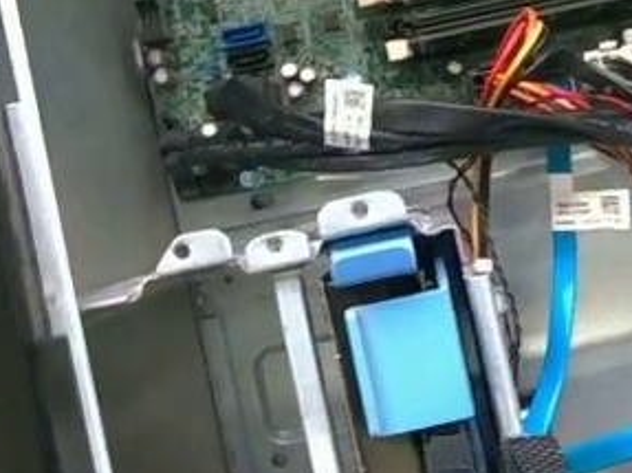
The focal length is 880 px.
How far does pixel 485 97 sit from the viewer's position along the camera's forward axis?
25.1 cm

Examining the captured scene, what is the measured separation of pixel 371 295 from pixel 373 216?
0.017 m

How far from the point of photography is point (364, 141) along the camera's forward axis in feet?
0.800

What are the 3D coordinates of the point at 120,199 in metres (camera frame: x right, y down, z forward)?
(-0.056, -0.011, 0.263)

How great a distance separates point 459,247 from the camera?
0.185m

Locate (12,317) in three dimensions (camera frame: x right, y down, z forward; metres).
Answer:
(-0.054, 0.014, 0.167)

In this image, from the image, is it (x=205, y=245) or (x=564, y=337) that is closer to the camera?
(x=205, y=245)

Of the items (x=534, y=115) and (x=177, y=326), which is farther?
(x=177, y=326)

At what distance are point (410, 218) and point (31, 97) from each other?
0.250 feet

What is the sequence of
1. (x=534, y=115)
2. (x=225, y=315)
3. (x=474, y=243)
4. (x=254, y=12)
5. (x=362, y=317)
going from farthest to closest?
(x=225, y=315) > (x=254, y=12) > (x=474, y=243) > (x=534, y=115) > (x=362, y=317)

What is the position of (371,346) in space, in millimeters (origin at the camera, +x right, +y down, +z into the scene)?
(11, 21, 176)

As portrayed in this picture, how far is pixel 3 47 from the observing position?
0.558ft

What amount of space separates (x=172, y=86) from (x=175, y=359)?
3.76 inches

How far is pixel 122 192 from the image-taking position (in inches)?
10.48

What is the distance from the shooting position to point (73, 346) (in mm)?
173

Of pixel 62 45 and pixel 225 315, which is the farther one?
pixel 225 315

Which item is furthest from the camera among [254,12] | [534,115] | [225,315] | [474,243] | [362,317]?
[225,315]

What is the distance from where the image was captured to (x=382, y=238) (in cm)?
17.5

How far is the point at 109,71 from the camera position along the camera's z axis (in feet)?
0.909

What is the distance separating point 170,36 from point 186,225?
0.229 feet

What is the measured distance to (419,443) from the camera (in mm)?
181

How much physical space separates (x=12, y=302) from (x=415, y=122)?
0.381ft

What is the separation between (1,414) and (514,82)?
15.7 centimetres
